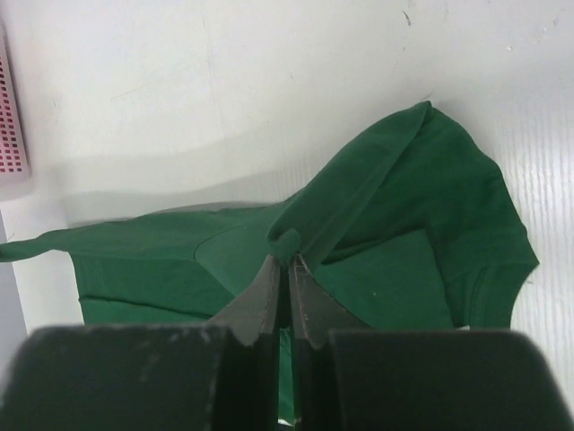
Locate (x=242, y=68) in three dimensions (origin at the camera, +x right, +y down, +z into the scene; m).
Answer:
(-0.049, -0.162, 0.373)

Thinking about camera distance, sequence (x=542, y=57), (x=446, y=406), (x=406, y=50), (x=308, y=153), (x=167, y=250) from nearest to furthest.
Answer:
1. (x=446, y=406)
2. (x=542, y=57)
3. (x=406, y=50)
4. (x=308, y=153)
5. (x=167, y=250)

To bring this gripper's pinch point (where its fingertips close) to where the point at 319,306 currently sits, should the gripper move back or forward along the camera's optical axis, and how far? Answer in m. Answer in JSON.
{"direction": "back", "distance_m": 0.061}

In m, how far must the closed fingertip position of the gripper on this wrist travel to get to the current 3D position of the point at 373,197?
0.182

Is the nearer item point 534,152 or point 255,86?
point 534,152

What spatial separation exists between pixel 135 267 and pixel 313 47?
0.367 m

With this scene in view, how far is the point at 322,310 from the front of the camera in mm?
86

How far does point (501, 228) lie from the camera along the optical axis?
26.5cm

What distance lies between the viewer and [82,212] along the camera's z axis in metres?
0.558

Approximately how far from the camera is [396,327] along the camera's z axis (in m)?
0.314

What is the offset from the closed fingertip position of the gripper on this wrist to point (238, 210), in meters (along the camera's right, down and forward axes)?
(-0.055, -0.029, 0.249)

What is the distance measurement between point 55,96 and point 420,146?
1.841ft

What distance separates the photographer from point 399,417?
0.093 feet

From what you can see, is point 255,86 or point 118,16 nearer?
point 255,86

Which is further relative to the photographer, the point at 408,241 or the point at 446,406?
the point at 408,241

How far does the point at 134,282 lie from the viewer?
0.498 m

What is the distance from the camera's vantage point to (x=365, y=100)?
316 mm

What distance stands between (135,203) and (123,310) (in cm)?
16.2

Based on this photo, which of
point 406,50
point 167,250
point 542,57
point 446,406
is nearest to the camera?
point 446,406

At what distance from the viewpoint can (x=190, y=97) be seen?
415 millimetres

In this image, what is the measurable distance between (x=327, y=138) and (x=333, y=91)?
0.044 metres

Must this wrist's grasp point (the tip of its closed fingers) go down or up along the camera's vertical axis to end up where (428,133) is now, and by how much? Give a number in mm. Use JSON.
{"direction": "up", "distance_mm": 88}

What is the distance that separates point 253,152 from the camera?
0.382 meters

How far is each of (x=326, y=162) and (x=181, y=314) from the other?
0.901 feet

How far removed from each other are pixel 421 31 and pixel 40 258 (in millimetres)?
710

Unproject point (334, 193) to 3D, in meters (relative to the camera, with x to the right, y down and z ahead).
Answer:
(0.024, -0.014, 0.182)

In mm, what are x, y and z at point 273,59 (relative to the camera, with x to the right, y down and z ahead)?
(-14, -163, 354)
